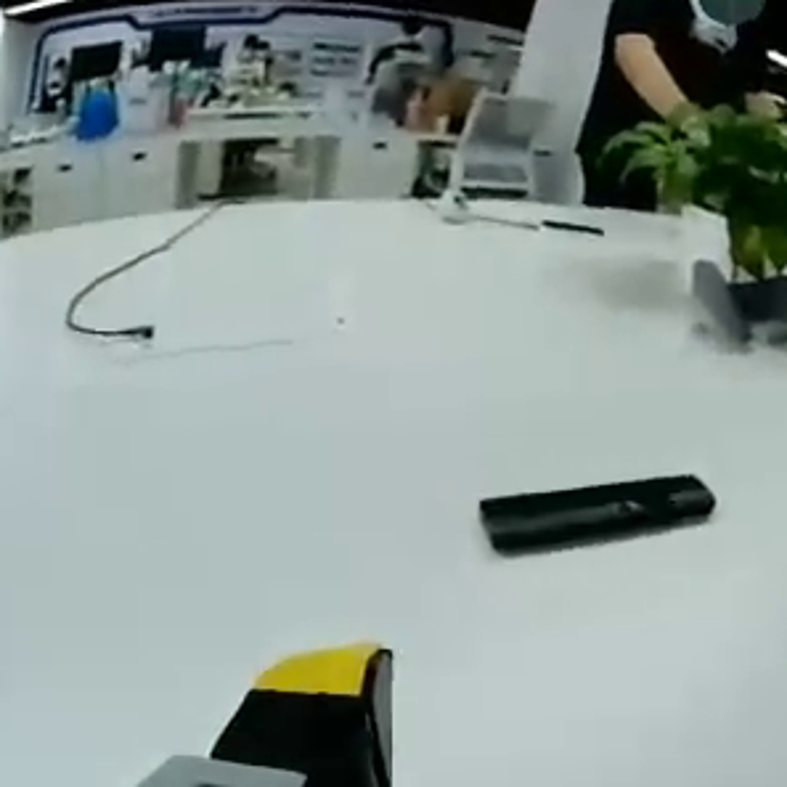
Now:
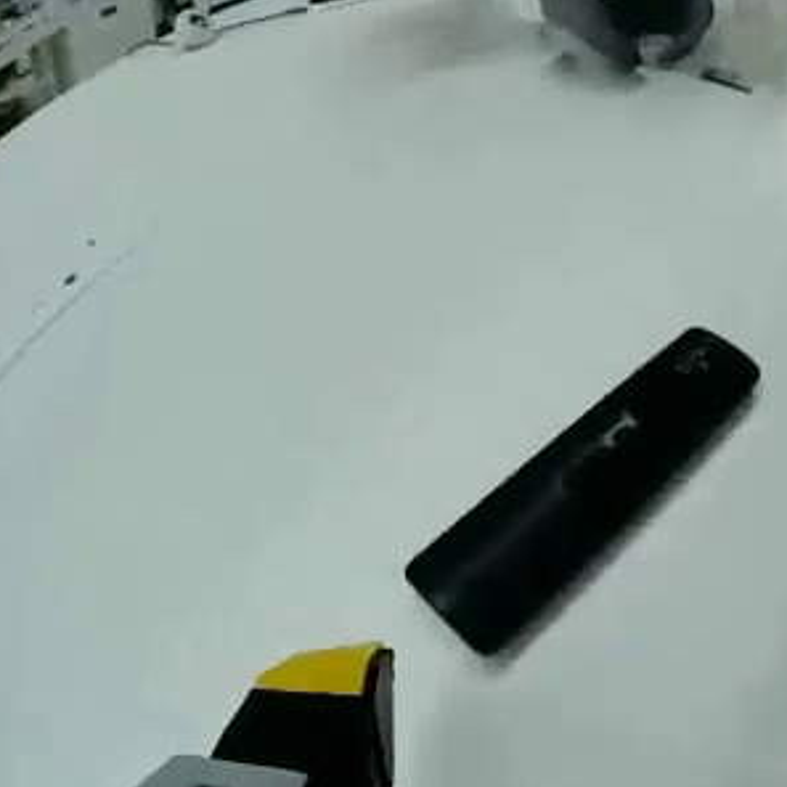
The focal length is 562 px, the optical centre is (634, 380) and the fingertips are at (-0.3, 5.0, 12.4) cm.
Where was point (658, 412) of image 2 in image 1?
[650, 506]
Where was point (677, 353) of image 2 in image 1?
[674, 484]
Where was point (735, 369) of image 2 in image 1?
[702, 502]
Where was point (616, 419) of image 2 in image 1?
[622, 495]
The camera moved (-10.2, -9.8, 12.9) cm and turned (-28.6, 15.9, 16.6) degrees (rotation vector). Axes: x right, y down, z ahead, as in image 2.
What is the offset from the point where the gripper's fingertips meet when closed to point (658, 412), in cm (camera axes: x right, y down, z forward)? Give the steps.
Same point in image 1: (650, 506)
Lens distortion: small
Corrected for the turn = (650, 506) rotated by (28.6, -15.9, -16.6) degrees = (484, 235)
Disparity in y = 235 - 412 = -177 px
Pixels from centre = 235 - 380 = -145 px
Depth = (focal length * move down - pixels from centre * move ahead) / disparity = (562 * (-9.8) - (-145) * 12.9) / (-177) = (-5507.6 - (-1870.5)) / (-177) = -3637.1 / (-177) = 20.5 cm
Right of the camera = (x - centre x) * depth / focal length = (658 - 634) * 20.5 / 562 = 0.9 cm
Down from the camera = (y - centre y) * depth / focal length = (412 - 380) * 20.5 / 562 = 1.2 cm
From the fingertips = (right, down, depth) - fingertips = (0.9, 1.2, 20.5) - (-0.3, 5.0, 12.4) = (1.2, -3.8, 8.1) cm
Would the fingertips close on that exact spot? no
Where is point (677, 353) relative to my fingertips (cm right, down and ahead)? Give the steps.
Same point in image 1: (674, 484)
Lens distortion: small
Corrected for the turn = (674, 484) rotated by (28.6, -15.9, -16.6) degrees = (500, 205)
Disparity in x = 500 - 677 = -177 px
Pixels from centre = 500 - 634 = -134 px
Depth = (focal length * move right - pixels from centre * move ahead) / disparity = (562 * (-10.2) - (-134) * 12.9) / (-177) = (-5732.4 - (-1728.6)) / (-177) = -4003.8 / (-177) = 22.6 cm
Right of the camera = (x - centre x) * depth / focal length = (677 - 634) * 22.6 / 562 = 1.7 cm
Down from the camera = (y - centre y) * depth / focal length = (353 - 380) * 22.6 / 562 = -1.1 cm
From the fingertips = (right, down, depth) - fingertips = (1.7, -1.1, 22.6) - (-0.3, 5.0, 12.4) = (2.0, -6.1, 10.2) cm
Would the fingertips close on that exact spot? no
